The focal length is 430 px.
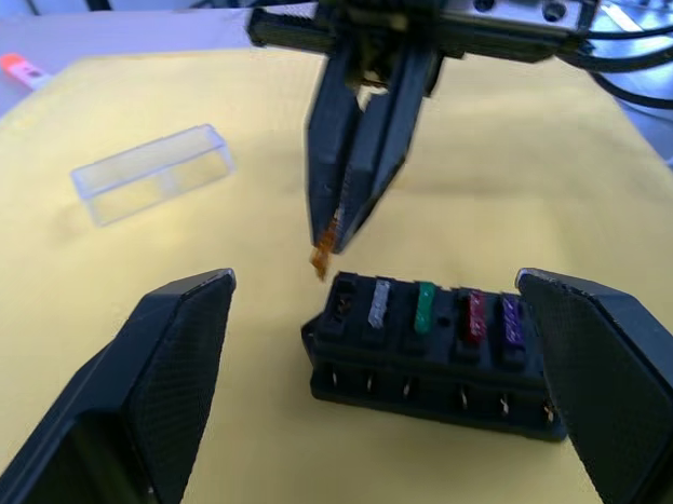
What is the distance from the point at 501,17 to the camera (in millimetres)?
126

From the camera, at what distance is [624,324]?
2.66 inches

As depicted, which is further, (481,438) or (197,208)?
(197,208)

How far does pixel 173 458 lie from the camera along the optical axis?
68mm

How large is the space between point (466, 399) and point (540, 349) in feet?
0.21

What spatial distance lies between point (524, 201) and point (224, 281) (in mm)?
195

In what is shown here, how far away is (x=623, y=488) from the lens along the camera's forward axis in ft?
0.21

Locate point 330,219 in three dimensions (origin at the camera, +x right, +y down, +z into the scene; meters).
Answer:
(-0.002, -0.010, 0.139)

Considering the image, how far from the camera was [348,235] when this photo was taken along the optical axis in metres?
0.14

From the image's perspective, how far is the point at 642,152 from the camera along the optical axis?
26.4 cm

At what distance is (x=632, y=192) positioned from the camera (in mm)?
238

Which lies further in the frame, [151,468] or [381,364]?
[381,364]

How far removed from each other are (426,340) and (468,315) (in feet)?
0.06

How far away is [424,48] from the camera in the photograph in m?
0.14

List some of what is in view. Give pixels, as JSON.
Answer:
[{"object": "clear cover", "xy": [153, 172]}]

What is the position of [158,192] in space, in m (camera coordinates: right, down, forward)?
(-0.113, -0.037, 0.267)

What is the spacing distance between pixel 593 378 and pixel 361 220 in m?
0.08

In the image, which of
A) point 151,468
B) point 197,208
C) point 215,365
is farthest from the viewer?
point 197,208
